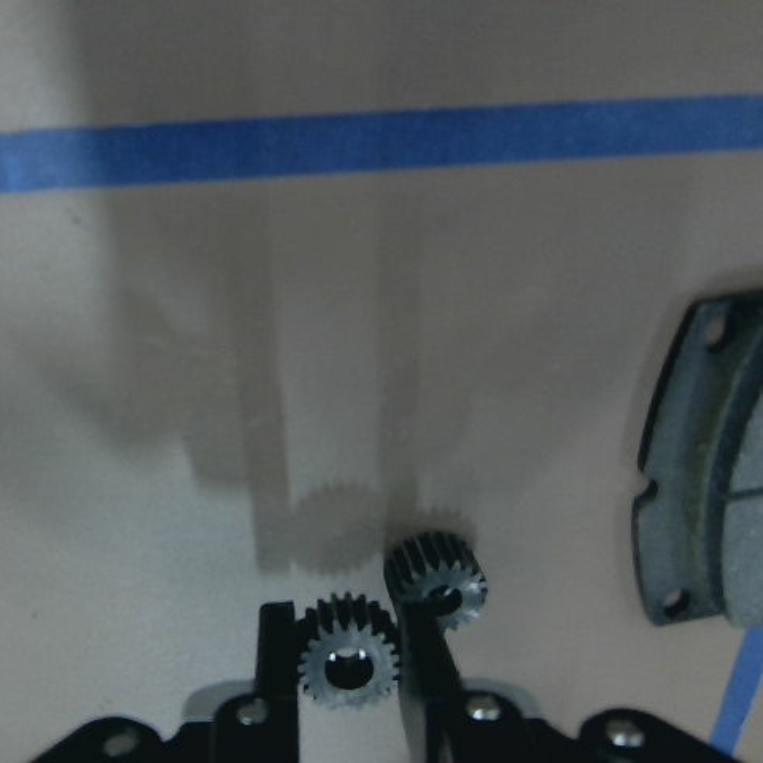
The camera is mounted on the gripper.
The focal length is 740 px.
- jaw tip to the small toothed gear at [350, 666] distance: 0.5 cm.
